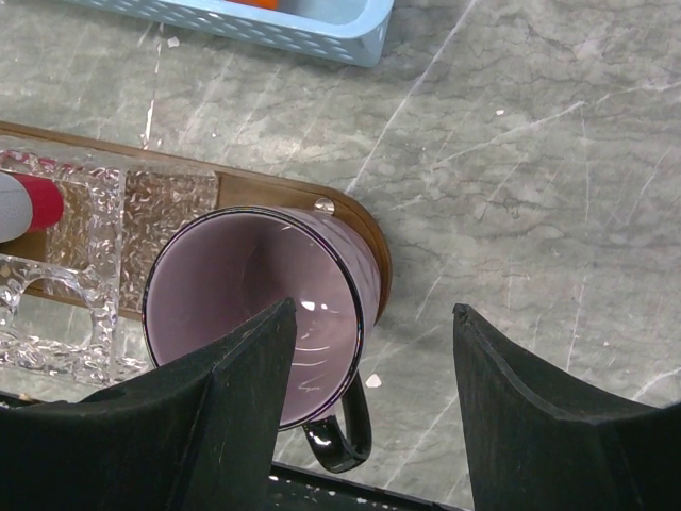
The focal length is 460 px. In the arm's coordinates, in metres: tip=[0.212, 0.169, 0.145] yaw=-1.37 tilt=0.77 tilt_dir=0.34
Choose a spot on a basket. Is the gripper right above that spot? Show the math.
Basket: pixel (329, 29)
Where the gripper would land: (410, 259)
Error right in the picture ~ -0.026 m
Error up in the picture ~ 0.106 m
Picture right, in the arm's axes = (cos(yaw), sin(yaw)) = (cos(-1.37), sin(-1.37)) = (0.199, -0.980)
Picture up, in the arm's axes = (-sin(yaw), cos(yaw)) = (0.980, 0.199)
Move = error right * picture right + error up * picture up = -0.026 * (0.199, -0.980) + 0.106 * (0.980, 0.199) = (0.099, 0.047) m
New position = tip + move = (0.212, 0.169) + (0.099, 0.047) = (0.311, 0.216) m
Length of the move = sqrt(0.099**2 + 0.047**2) = 0.110 m
Lined up (within 0.02 m)? 0.110 >= 0.02, so no
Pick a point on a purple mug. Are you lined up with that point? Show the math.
Purple mug: pixel (250, 256)
Where the gripper would land: (410, 259)
Error right in the picture ~ -0.075 m
Error up in the picture ~ 0.008 m
Picture right, in the arm's axes = (cos(yaw), sin(yaw)) = (cos(-1.37), sin(-1.37)) = (0.199, -0.980)
Picture up, in the arm's axes = (-sin(yaw), cos(yaw)) = (0.980, 0.199)
Move = error right * picture right + error up * picture up = -0.075 * (0.199, -0.980) + 0.008 * (0.980, 0.199) = (-0.007, 0.075) m
New position = tip + move = (0.212, 0.169) + (-0.007, 0.075) = (0.205, 0.244) m
Length of the move = sqrt((-0.007)**2 + 0.075**2) = 0.075 m
Lined up (within 0.02 m)? 0.075 >= 0.02, so no
